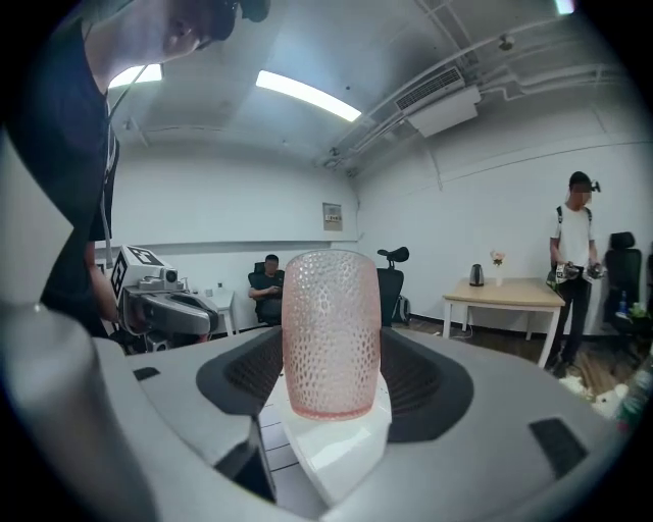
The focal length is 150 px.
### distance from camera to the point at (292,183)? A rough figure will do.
about 2.6 m

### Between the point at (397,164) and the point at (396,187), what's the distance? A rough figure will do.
about 0.4 m

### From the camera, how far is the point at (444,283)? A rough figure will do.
about 2.0 m

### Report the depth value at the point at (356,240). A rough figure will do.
about 3.4 m

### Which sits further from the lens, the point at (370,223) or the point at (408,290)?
the point at (370,223)

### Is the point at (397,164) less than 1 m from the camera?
no

